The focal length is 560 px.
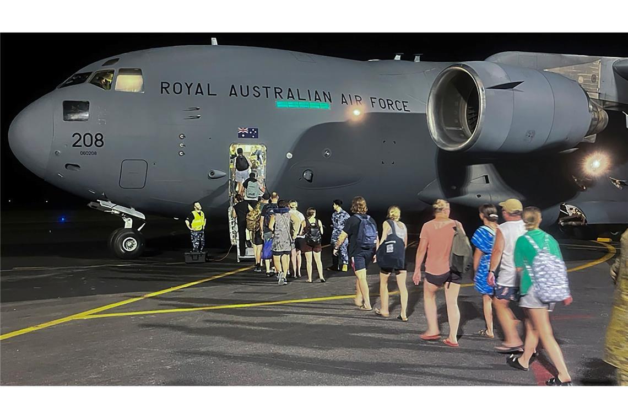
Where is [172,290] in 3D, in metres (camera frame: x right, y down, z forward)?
(-2.27, 1.30, 8.97)

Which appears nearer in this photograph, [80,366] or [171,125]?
[80,366]

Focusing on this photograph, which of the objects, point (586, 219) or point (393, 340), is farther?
point (586, 219)

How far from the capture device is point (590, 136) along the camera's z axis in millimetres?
9789

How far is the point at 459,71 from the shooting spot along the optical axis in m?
9.59

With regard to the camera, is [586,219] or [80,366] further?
[586,219]

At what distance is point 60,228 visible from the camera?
22.7 m

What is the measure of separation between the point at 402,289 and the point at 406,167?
18.9 feet

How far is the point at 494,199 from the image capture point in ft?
37.8

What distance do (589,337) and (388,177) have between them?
6.54m

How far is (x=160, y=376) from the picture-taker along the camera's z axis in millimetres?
5031

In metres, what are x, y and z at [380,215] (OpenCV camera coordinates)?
(1.68, 0.16, 14.15)

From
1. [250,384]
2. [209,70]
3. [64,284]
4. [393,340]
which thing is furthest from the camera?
[209,70]

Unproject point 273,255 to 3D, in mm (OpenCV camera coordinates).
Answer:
(-694, 789, 9578)

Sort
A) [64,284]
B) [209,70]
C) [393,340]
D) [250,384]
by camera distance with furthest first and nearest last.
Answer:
[209,70], [64,284], [393,340], [250,384]

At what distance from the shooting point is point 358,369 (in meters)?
5.25

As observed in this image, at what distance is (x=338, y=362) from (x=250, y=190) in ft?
21.3

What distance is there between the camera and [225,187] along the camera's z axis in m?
11.6

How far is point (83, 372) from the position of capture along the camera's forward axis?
515 cm

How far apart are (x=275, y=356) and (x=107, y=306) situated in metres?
3.47

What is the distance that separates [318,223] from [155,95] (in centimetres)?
421

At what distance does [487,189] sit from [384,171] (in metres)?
2.21

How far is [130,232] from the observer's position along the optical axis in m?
12.3
